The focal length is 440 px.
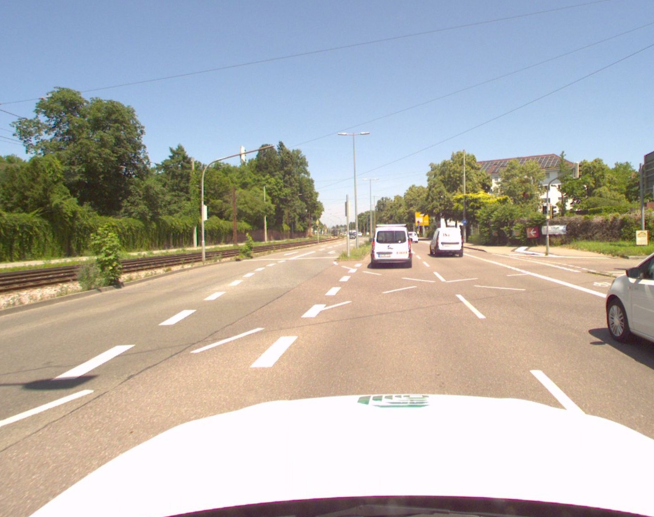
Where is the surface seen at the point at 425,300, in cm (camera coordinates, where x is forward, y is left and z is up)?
(941, -219, -90)

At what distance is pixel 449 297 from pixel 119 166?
4253 centimetres

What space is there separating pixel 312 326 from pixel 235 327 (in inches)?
49.1

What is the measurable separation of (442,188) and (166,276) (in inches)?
2511

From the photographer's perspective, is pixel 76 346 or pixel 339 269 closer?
pixel 76 346

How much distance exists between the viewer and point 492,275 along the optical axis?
47.4 ft

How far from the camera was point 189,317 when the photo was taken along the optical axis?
8.85 metres

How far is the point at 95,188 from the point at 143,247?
7.51 meters

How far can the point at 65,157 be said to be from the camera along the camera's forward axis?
40.7 metres

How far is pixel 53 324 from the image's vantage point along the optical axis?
28.5 ft

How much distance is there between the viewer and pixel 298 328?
23.8 ft

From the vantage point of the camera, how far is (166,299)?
1171 cm

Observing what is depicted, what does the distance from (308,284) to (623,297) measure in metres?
9.08

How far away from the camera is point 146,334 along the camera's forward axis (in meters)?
7.47

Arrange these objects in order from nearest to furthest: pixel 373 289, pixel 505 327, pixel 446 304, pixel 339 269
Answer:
pixel 505 327 → pixel 446 304 → pixel 373 289 → pixel 339 269

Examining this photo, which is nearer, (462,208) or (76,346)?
(76,346)

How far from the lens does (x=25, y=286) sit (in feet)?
51.2

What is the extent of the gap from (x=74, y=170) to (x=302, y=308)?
38293 millimetres

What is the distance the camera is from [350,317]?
7.90 m

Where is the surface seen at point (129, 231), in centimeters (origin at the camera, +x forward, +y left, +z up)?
(4060, 1665, 245)

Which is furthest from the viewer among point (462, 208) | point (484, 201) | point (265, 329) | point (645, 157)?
point (462, 208)

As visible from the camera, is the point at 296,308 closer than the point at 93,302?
Yes

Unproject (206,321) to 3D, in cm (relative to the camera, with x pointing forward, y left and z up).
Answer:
(840, 210, -110)
